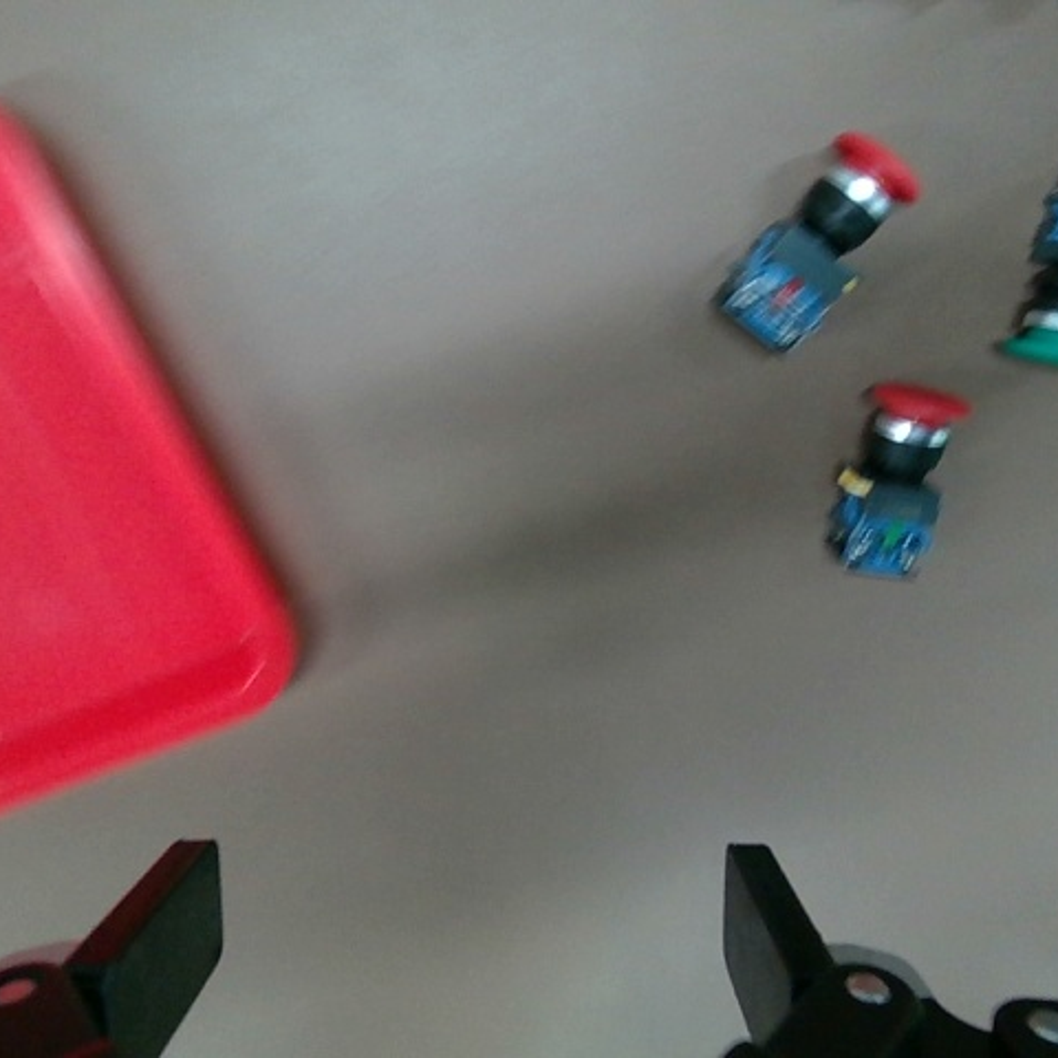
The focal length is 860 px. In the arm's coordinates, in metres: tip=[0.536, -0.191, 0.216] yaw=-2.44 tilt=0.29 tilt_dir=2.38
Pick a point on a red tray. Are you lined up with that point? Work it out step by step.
Red tray: pixel (49, 605)
Where the gripper would land: (486, 494)
Gap right in the picture ≈ -0.197 m
Gap up in the picture ≈ -0.044 m
Picture right, in the arm's axes = (cos(yaw), sin(yaw)) = (cos(-2.44), sin(-2.44)) = (-0.764, -0.645)
Picture up, in the arm's axes = (-sin(yaw), cos(yaw)) = (0.645, -0.764)
Move = gap right × picture right + gap up × picture up = -0.197 × (-0.764, -0.645) + (-0.044) × (0.645, -0.764) = (0.122, 0.161) m
Target = tip + move = (0.536, -0.191) + (0.122, 0.161) = (0.658, -0.030) m
Distance to move = √(0.122² + 0.161²) = 0.202 m
Lined up (within 0.02 m)? 0.202 ≥ 0.02, so no
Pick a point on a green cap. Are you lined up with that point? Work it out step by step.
Green cap: pixel (1048, 347)
Where the gripper would land: (486, 494)
Gap right in the picture ≈ 0.224 m
Gap up in the picture ≈ 0.062 m
Picture right, in the arm's axes = (cos(yaw), sin(yaw)) = (cos(-2.44), sin(-2.44)) = (-0.764, -0.645)
Picture up, in the arm's axes = (-sin(yaw), cos(yaw)) = (0.645, -0.764)
Move = gap right × picture right + gap up × picture up = 0.224 × (-0.764, -0.645) + 0.062 × (0.645, -0.764) = (-0.131, -0.192) m
Target = tip + move = (0.536, -0.191) + (-0.131, -0.192) = (0.405, -0.383) m
Distance to move = √((-0.131)² + (-0.192)²) = 0.232 m
Lined up (within 0.02 m)? 0.232 ≥ 0.02, so no
